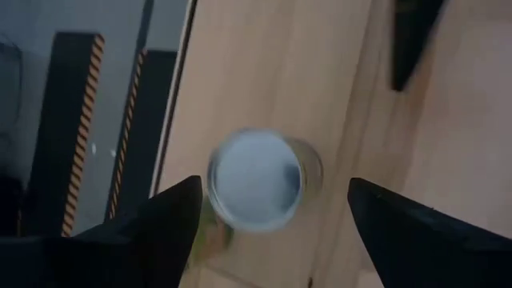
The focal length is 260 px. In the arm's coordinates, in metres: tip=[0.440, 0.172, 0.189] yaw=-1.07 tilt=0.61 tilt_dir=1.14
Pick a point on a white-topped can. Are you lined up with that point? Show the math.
White-topped can: pixel (256, 180)
Where the gripper would land if it went straight down: (307, 188)
Offset right in the picture ≈ -0.033 m
Offset up in the picture ≈ 0.004 m
Picture right, in the arm's axes = (cos(yaw), sin(yaw)) = (cos(-1.07), sin(-1.07)) = (0.480, -0.877)
Picture up, in the arm's axes = (-sin(yaw), cos(yaw)) = (0.877, 0.480)
Move = offset right * picture right + offset up * picture up = -0.033 * (0.480, -0.877) + 0.004 * (0.877, 0.480) = (-0.012, 0.031) m
New position = tip + move = (0.440, 0.172) + (-0.012, 0.031) = (0.428, 0.203) m
Distance to move = sqrt((-0.012)^2 + 0.031^2) = 0.033 m
Lined up (within 0.02 m)? 0.033 >= 0.02, so no
